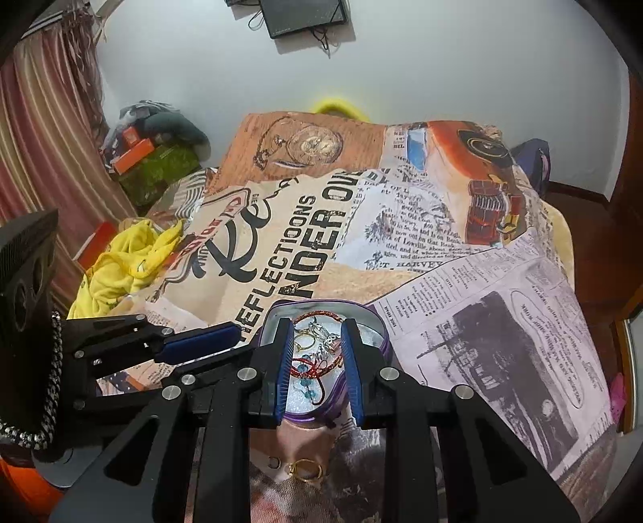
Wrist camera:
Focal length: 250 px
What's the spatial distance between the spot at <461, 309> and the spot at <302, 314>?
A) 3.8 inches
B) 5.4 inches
B) 5.4 inches
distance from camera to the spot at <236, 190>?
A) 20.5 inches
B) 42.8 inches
A) 20.5 inches
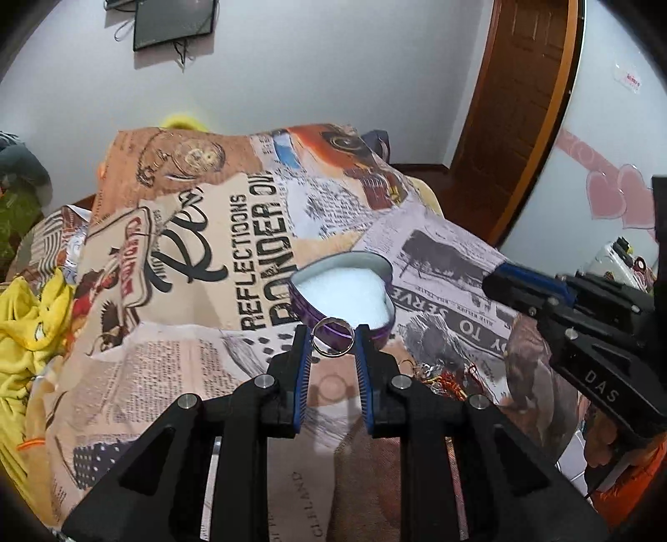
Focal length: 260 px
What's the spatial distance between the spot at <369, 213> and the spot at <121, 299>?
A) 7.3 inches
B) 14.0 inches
B) 14.0 inches
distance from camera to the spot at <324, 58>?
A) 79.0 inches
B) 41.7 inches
B) 41.7 inches
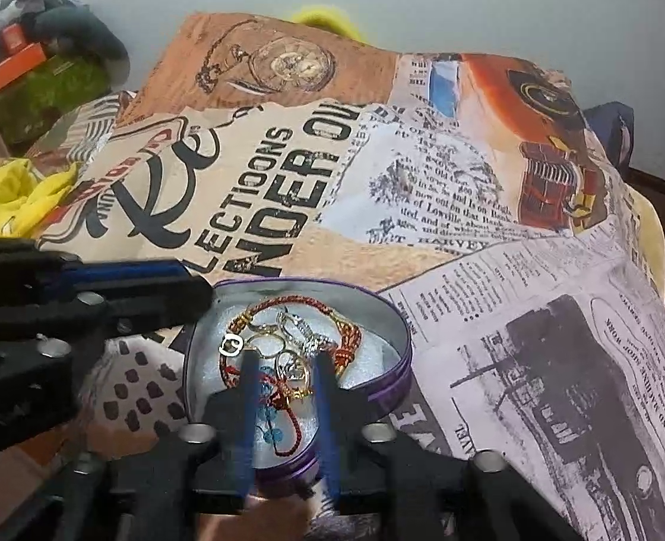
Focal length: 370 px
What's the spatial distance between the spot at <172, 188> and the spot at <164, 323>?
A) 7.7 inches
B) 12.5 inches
A) 7.7 inches
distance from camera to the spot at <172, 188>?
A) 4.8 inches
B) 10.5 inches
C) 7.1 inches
B) 10.5 inches
